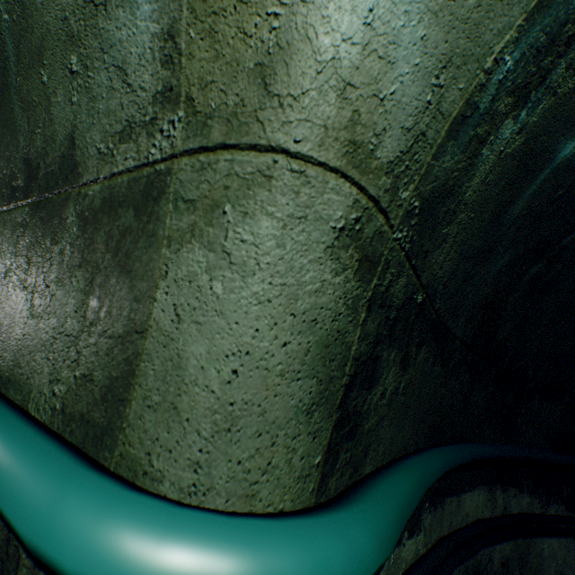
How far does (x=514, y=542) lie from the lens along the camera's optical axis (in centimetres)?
235

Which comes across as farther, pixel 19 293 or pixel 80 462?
pixel 19 293

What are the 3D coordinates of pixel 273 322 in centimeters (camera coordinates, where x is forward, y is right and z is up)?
(49, -2, -6)

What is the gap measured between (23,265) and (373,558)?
122cm

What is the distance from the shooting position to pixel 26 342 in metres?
0.80

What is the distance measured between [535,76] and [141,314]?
128cm

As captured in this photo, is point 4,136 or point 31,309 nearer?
point 31,309

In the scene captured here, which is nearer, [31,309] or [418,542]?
[31,309]

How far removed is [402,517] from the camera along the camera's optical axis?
64 centimetres

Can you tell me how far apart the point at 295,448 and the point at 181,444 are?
19cm

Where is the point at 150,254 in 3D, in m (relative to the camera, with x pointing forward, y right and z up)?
(0.58, -0.28, 0.07)

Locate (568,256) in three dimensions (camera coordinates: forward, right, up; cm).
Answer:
(208, 203, 22)

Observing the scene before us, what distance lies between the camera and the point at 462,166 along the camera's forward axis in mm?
850

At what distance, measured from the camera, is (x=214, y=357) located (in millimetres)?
472

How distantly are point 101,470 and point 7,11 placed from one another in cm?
150

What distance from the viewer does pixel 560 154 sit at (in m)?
1.32

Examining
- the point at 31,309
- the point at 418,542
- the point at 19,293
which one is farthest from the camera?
the point at 418,542

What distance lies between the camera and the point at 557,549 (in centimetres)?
255

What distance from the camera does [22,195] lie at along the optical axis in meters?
1.04

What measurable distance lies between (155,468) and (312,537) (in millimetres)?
258

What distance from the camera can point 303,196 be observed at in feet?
1.64

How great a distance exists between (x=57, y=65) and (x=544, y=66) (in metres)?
1.47

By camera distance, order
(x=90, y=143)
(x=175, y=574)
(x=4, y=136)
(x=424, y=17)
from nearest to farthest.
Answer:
(x=175, y=574)
(x=424, y=17)
(x=90, y=143)
(x=4, y=136)
